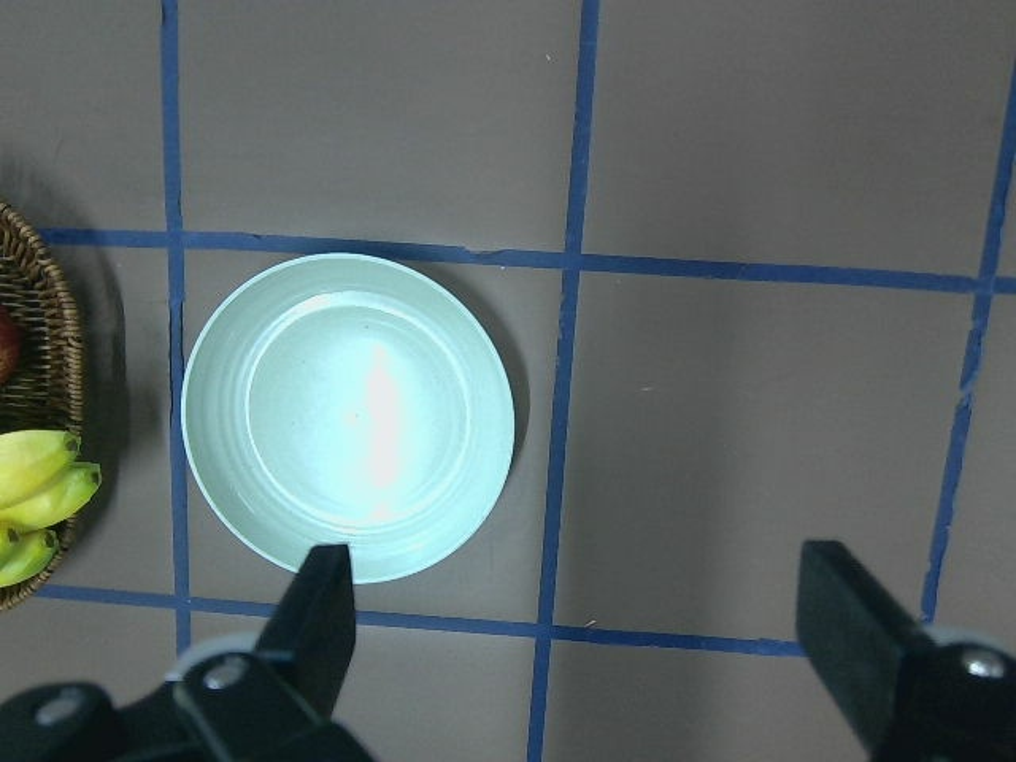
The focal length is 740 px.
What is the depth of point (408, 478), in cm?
45.6
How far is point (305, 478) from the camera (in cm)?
45.9
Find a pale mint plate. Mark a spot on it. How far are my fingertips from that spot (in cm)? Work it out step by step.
Where the fingertips would meet: pixel (573, 558), depth: about 15.9 cm
Pale mint plate: pixel (350, 415), depth: about 45.1 cm
Ahead = object depth - fingertip depth = 45.1 - 15.9 = 29.2 cm
Right of the fingertips: about -11.5 cm
Down from the fingertips: about -1.6 cm
Distance = sqrt(ahead^2 + right^2 + down^2) = sqrt(29.2^2 + (-11.5)^2 + (-1.6)^2) = 31.4 cm
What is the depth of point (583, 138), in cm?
42.1
